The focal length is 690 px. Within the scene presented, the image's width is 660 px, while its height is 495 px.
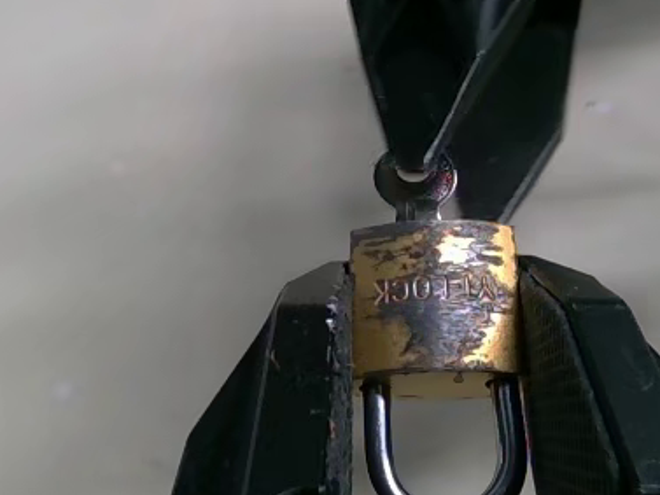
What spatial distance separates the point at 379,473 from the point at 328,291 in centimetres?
2.5

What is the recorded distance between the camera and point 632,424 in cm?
6.2

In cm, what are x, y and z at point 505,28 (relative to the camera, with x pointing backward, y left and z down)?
(-9.2, -2.4, -3.0)

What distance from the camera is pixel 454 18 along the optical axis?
9.1cm

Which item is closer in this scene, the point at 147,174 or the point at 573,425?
the point at 573,425

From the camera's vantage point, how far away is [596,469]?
0.207 ft

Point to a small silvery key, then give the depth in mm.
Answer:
(417, 188), 102 mm

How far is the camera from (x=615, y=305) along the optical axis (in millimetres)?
75

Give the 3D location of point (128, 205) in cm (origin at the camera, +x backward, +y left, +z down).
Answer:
(-24.6, 7.0, -1.5)

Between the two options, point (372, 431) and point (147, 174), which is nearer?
point (372, 431)

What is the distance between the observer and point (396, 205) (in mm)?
104

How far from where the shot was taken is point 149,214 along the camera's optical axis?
0.242 m

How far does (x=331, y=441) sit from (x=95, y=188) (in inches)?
8.41

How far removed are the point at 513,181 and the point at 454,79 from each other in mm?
27

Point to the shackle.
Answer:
(440, 457)

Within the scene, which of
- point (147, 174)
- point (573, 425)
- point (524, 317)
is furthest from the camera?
point (147, 174)

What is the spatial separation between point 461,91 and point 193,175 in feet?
0.558

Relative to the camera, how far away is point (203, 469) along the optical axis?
0.210 feet

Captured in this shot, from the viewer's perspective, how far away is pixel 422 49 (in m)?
0.095
